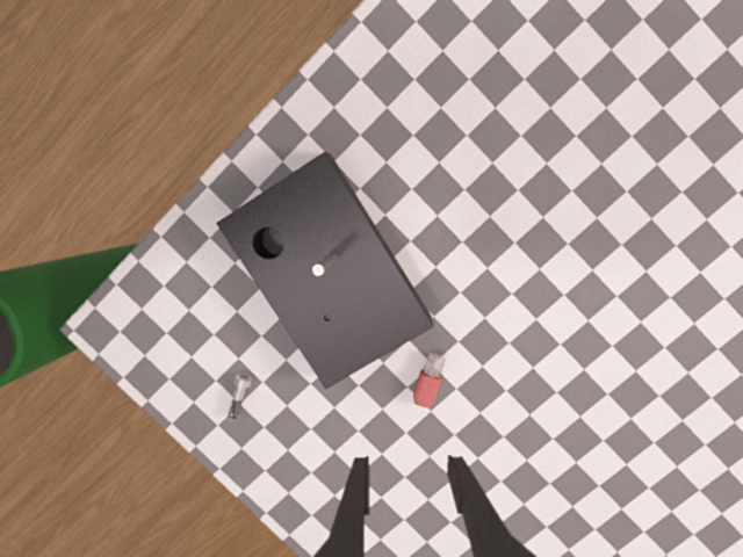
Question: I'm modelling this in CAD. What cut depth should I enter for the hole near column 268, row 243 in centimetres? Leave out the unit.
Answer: 2.7

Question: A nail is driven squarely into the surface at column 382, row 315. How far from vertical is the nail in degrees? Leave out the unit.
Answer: 0

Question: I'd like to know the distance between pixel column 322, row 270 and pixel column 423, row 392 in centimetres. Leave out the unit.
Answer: 14.2

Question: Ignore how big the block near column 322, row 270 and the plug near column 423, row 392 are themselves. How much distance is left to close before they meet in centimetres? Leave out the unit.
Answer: 2.2

